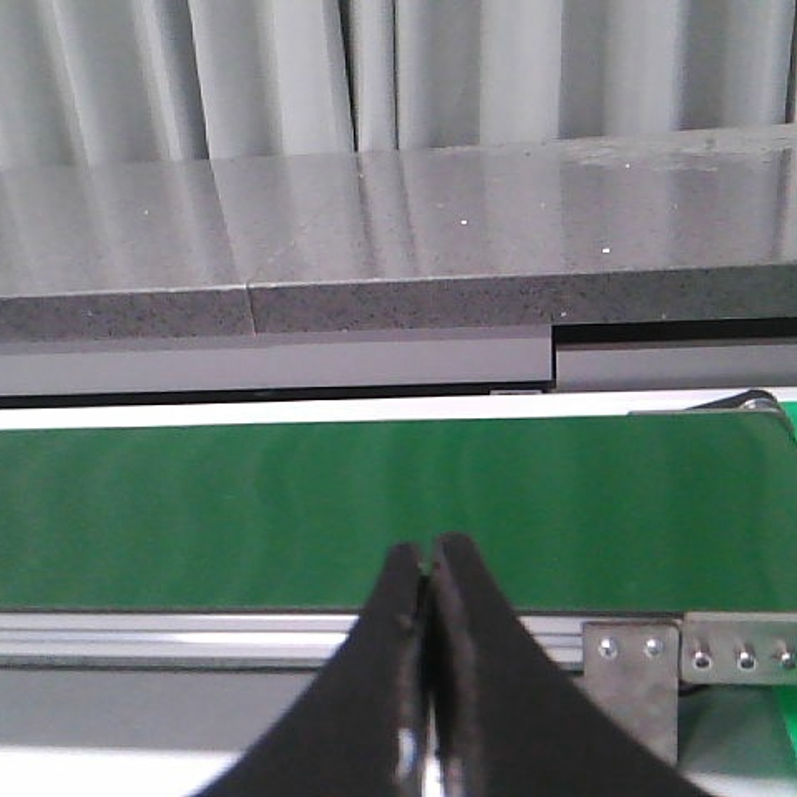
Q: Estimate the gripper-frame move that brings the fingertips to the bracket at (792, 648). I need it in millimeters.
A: right 122, then down 113, then forward 133
